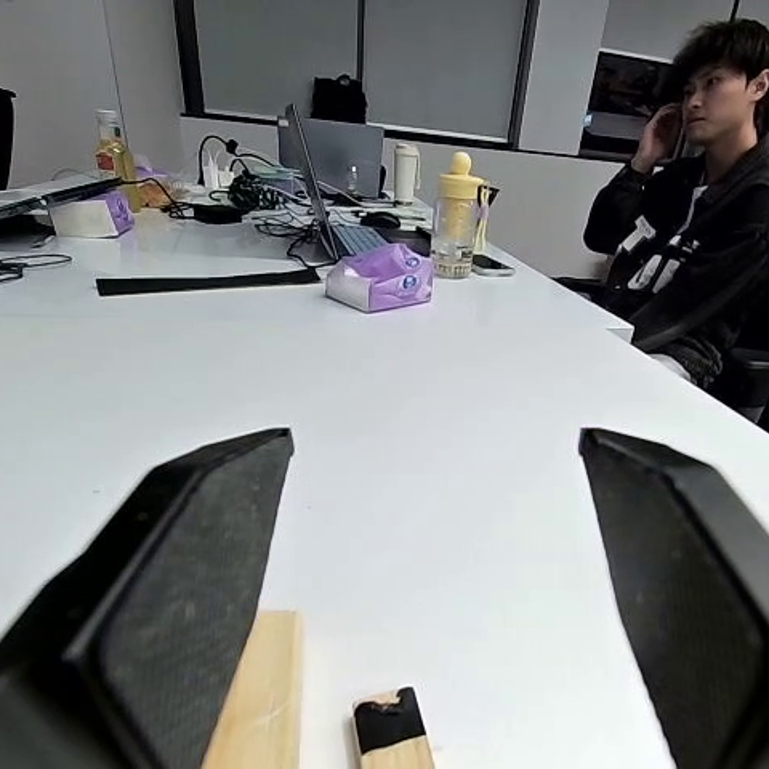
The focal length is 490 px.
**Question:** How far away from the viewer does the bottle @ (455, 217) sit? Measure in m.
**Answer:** 0.765

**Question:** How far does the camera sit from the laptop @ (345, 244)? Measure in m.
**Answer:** 0.889

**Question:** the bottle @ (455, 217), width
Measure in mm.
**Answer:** 71

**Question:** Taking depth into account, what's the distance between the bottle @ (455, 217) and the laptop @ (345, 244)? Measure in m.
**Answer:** 0.236

